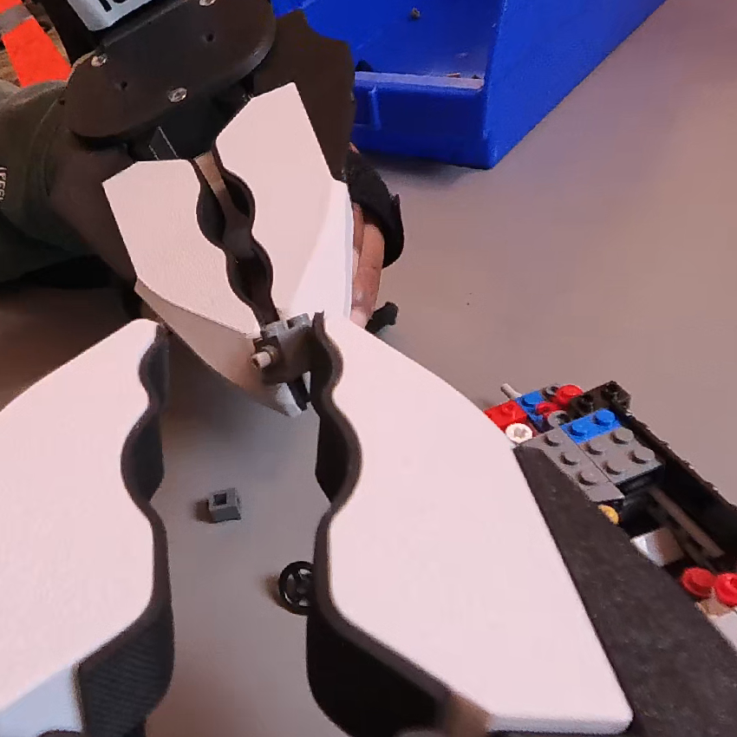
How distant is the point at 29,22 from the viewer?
204.7cm

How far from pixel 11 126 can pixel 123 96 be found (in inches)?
6.14

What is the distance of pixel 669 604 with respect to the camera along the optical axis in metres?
0.080

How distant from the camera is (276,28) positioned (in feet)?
0.686

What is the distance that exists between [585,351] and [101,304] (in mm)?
232

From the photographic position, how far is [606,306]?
0.296m

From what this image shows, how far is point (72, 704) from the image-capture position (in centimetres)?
6.2

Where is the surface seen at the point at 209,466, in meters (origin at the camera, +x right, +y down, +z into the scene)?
(-0.062, 0.037, 0.256)

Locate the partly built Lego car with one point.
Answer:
[716,574]

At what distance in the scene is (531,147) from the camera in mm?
400

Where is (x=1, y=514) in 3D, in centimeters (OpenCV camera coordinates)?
(-4.4, 1.7, 7.6)

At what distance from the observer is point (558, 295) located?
30.5 cm

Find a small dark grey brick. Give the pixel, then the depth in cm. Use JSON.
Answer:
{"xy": [223, 505], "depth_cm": 23.2}

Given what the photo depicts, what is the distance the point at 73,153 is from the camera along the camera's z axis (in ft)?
0.672
